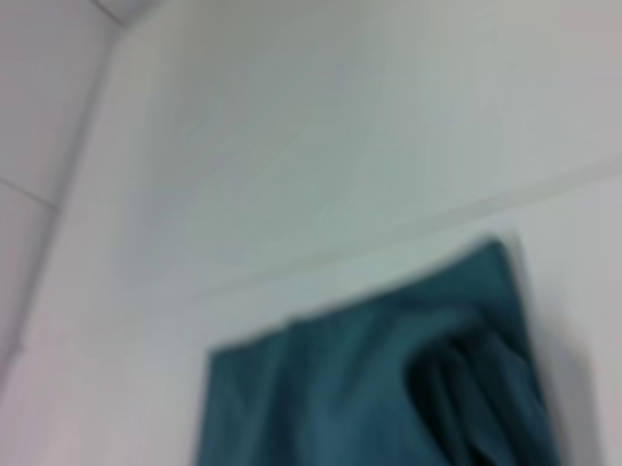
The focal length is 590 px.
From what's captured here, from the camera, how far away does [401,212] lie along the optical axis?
0.429m

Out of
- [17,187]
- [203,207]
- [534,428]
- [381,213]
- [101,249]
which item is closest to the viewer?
[534,428]

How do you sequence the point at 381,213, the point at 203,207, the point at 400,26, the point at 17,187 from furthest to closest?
the point at 17,187 → the point at 203,207 → the point at 400,26 → the point at 381,213

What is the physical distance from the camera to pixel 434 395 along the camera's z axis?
29.5 cm

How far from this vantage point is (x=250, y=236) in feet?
1.783

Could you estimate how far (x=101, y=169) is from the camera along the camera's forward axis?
33.69 inches

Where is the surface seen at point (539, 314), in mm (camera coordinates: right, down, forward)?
(124, 44, 329)

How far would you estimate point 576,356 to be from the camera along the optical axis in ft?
1.008

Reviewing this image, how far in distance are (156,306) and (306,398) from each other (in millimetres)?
257

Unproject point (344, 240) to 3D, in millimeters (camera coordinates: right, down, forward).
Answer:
(22, 4, 457)

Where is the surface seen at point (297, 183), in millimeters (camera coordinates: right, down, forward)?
(-17, -46, 527)

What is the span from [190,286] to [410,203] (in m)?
0.252

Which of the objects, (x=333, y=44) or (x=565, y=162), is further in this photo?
(x=333, y=44)

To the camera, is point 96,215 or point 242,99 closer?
point 242,99

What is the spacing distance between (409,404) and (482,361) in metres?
0.045

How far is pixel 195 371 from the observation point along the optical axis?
1.687 feet

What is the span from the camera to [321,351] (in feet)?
1.375

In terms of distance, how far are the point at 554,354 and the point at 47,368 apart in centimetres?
60.2

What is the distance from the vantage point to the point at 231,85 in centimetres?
69.1

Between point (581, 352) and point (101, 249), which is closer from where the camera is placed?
point (581, 352)

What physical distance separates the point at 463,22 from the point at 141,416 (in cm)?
43.7

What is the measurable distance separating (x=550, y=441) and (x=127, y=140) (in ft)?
2.330

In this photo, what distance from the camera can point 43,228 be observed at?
900mm
